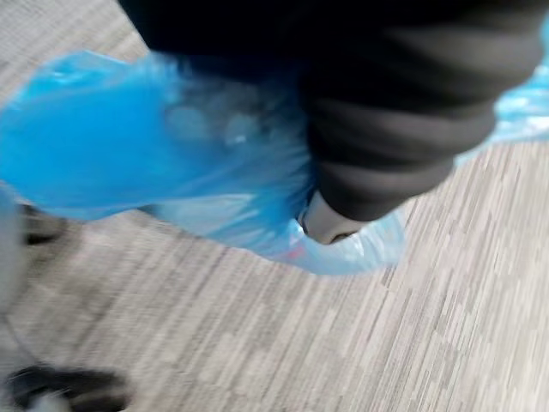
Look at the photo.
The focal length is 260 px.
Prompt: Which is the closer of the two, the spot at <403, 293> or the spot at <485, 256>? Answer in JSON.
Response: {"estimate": "spot at <403, 293>"}

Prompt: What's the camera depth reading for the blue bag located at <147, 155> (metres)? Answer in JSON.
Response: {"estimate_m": 0.094}

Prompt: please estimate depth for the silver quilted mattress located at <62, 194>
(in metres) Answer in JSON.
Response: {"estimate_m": null}

